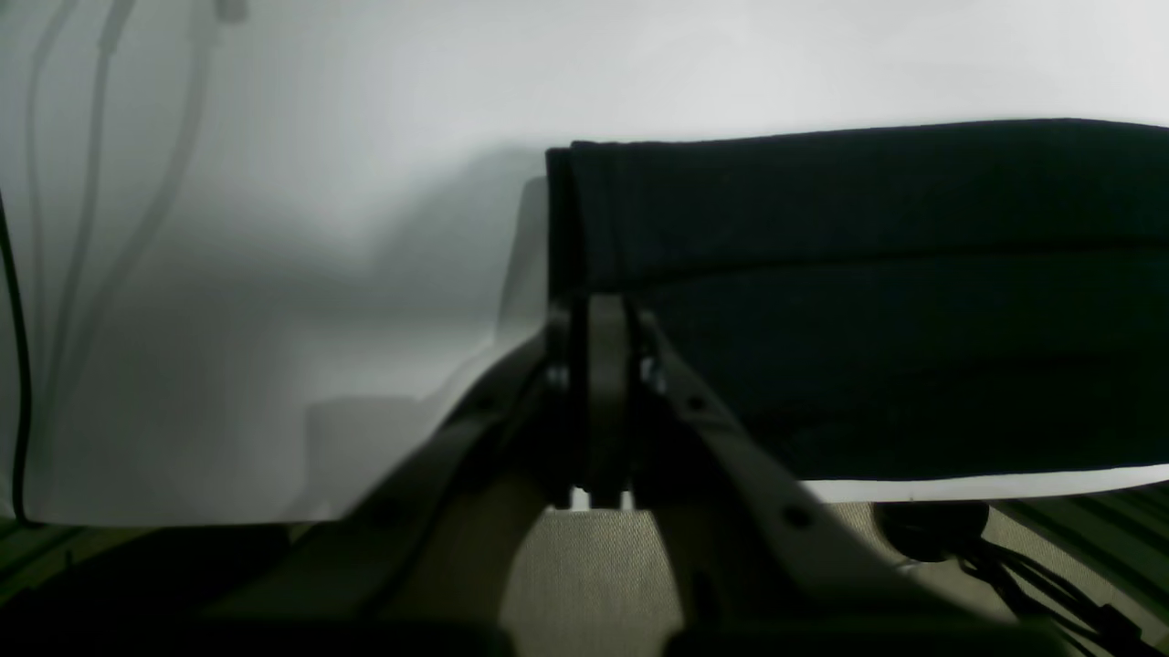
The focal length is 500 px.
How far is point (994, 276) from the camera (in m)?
0.199
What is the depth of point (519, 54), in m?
0.201
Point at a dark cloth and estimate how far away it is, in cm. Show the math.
Position in the image: (899, 279)
Edge pixels: (855, 131), (873, 478)
Size in the image = √((873 − 855)² + (478 − 131)²) = 347 px
Physical size ≈ 14.2 cm
Depth = focal length × physical size ÷ size in the image = 500 × 14.2 ÷ 347 = 20.5 cm
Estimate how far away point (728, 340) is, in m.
0.194
